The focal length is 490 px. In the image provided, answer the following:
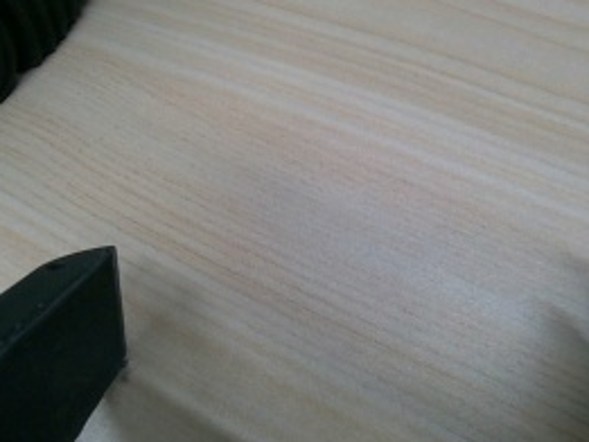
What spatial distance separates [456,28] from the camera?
143 mm

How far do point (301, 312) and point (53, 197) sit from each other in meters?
0.067

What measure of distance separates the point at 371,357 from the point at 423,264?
24 mm

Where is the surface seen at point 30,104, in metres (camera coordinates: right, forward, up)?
(-0.071, 0.134, 0.031)

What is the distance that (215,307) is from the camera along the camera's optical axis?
0.353 feet

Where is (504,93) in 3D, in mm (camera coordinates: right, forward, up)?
(57, 132, 35)

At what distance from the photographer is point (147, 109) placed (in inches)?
5.22

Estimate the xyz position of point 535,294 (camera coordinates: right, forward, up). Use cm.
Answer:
(5.4, 10.7, -1.6)

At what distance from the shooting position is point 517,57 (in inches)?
5.42

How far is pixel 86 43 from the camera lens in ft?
0.473

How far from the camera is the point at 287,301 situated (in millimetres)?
108

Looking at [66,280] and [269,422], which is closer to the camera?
[66,280]

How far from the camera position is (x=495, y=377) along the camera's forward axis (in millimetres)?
99

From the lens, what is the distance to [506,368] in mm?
100

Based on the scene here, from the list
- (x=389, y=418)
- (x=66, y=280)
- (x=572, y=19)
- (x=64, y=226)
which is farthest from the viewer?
(x=572, y=19)

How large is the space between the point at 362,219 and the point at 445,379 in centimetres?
4.0

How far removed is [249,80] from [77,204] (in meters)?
0.055

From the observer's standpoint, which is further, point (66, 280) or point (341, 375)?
point (341, 375)

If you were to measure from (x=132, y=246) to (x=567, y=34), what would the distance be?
0.135 m

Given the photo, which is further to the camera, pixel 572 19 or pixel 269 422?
pixel 572 19

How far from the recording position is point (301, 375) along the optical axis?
10.1 cm

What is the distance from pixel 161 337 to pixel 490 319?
71mm

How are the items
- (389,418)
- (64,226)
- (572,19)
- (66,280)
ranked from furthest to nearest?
(572,19) → (64,226) → (389,418) → (66,280)
